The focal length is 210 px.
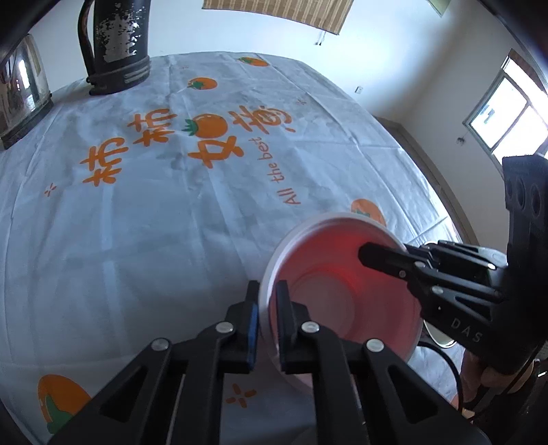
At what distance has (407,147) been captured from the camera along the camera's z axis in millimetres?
2359

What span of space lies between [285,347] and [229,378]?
0.258 ft

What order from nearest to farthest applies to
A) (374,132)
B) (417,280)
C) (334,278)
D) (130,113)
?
(417,280) → (334,278) → (130,113) → (374,132)

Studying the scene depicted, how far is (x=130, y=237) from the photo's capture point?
14.3 cm

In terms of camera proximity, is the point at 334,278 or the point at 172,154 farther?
the point at 172,154

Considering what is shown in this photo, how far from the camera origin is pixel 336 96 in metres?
0.396

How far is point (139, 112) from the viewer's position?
0.215 m

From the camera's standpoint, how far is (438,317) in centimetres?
7.6

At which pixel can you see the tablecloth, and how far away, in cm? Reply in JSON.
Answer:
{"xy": [171, 212], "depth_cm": 16.3}

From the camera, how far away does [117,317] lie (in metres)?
0.113

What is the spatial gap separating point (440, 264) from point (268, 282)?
0.132 meters

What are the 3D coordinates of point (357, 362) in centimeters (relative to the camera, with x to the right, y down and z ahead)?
(3.2, 4.7, 6.1)

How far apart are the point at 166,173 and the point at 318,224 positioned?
149mm

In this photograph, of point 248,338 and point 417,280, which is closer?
point 248,338

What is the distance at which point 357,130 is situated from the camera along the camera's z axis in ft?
1.055

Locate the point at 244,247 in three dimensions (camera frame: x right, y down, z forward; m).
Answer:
(-0.019, 0.010, 0.165)

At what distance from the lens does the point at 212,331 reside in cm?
7.5

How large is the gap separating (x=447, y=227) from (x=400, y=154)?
17.0 cm
